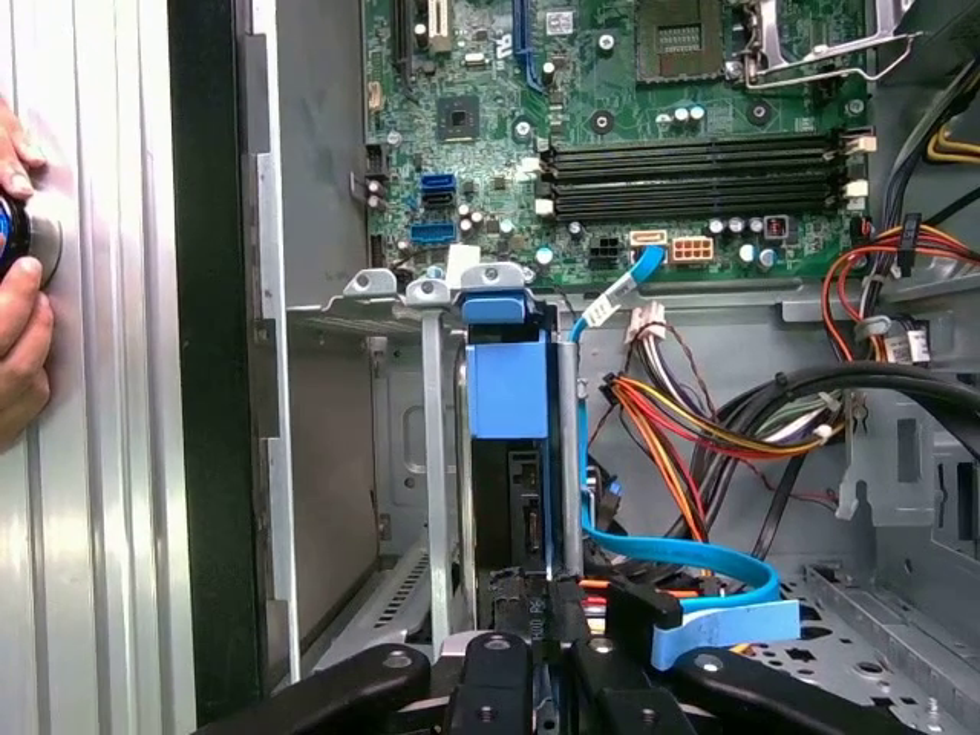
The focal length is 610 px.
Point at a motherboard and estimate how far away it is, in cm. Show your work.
Pixel: (567, 137)
Endpoints: (368, 144), (865, 144)
Span in the image = 865 − 368 = 497 px
Physical span ≈ 23.6 cm
Depth = focal length × physical span ÷ span in the image = 610 × 23.6 ÷ 497 = 29.0 cm
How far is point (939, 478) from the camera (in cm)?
28.9
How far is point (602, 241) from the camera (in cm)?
29.7
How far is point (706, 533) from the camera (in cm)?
24.6
